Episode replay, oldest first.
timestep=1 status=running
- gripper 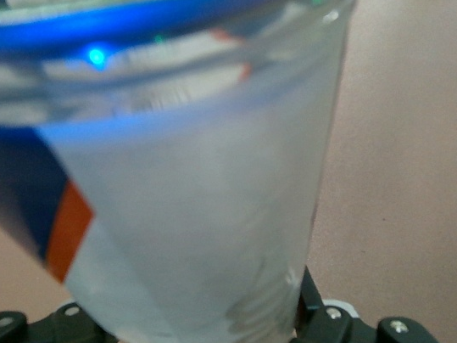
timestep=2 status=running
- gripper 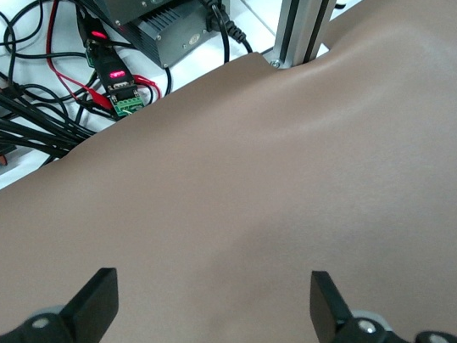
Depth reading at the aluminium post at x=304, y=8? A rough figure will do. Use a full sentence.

Seen from the camera, the aluminium post at x=304, y=8 lies at a depth of 0.31 metres.

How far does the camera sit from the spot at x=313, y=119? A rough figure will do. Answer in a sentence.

The camera's distance to the spot at x=313, y=119 comes out to 0.36 metres.

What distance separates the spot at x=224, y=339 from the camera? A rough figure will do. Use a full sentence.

The camera sees the spot at x=224, y=339 at a depth of 0.29 metres.

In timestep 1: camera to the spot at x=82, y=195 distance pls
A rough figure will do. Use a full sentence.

From the look of it, the spot at x=82, y=195 is 0.10 metres from the camera.

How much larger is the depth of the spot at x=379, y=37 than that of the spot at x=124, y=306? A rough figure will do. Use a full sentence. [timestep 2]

The depth gap between the spot at x=124, y=306 and the farther spot at x=379, y=37 is 0.11 metres.

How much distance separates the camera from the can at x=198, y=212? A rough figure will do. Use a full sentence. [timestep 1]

Looking through the camera, the can at x=198, y=212 is about 0.08 metres away.

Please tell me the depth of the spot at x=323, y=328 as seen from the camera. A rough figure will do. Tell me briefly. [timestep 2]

The depth at the spot at x=323, y=328 is 0.13 metres.

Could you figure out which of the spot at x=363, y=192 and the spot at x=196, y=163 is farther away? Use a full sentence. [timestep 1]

Looking at the spot at x=363, y=192 and the spot at x=196, y=163, the one further back is the spot at x=363, y=192.

